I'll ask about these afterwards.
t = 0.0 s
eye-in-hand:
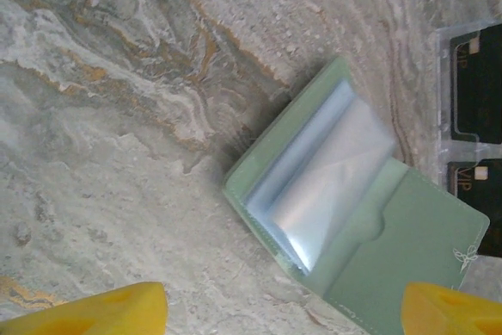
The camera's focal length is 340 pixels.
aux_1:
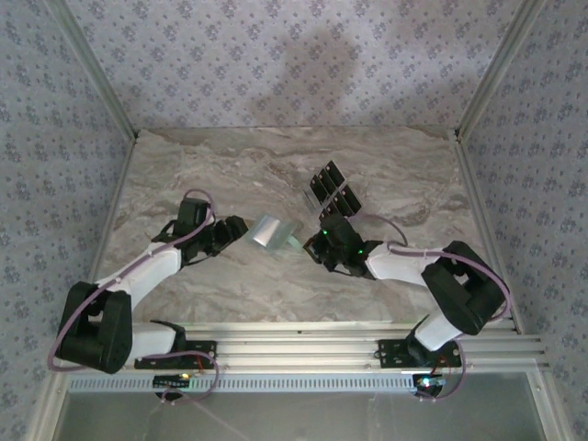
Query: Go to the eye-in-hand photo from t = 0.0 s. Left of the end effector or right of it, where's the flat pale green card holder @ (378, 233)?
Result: right
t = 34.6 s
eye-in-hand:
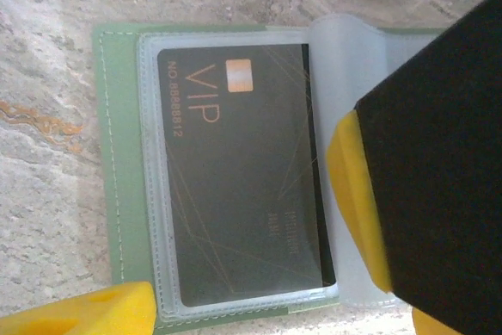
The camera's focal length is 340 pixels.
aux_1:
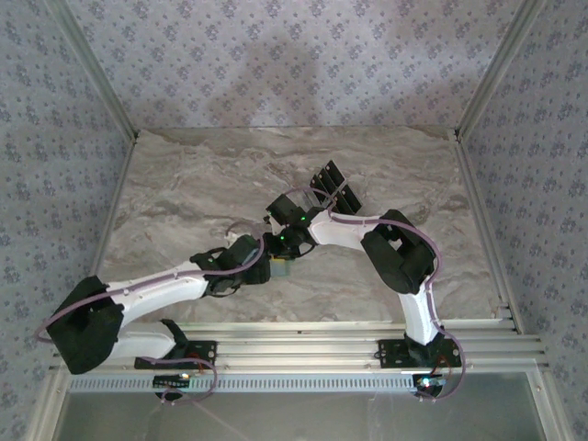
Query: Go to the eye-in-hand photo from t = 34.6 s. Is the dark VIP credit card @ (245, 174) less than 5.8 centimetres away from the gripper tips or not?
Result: yes
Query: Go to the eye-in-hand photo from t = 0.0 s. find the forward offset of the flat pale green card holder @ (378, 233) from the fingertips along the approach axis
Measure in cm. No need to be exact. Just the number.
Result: 9
